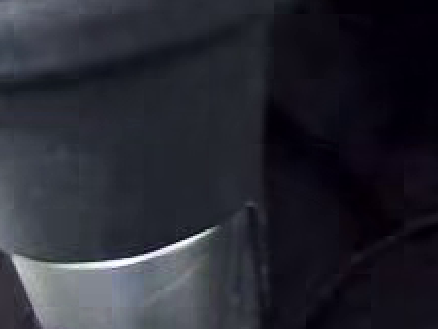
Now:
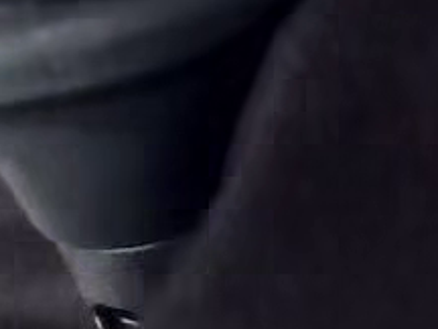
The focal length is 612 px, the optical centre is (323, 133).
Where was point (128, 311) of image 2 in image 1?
on the gripper
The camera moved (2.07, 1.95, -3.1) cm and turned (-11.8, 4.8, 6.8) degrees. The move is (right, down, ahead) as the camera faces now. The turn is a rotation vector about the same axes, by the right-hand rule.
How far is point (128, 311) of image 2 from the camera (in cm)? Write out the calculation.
Same point in image 1: it moves with the camera, so can't triangulate
Estimated depth ≈ 7.4 cm
